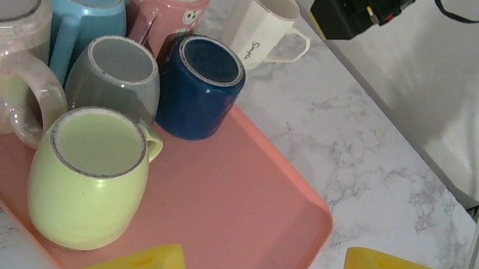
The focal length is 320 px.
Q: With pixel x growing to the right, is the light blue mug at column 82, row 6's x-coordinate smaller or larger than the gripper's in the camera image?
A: Smaller.
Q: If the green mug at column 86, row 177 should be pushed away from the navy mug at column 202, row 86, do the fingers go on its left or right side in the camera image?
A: Right.
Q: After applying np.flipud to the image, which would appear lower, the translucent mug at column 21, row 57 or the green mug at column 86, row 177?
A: The translucent mug.
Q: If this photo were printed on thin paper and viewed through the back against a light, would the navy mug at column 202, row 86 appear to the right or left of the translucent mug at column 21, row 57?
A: Left.
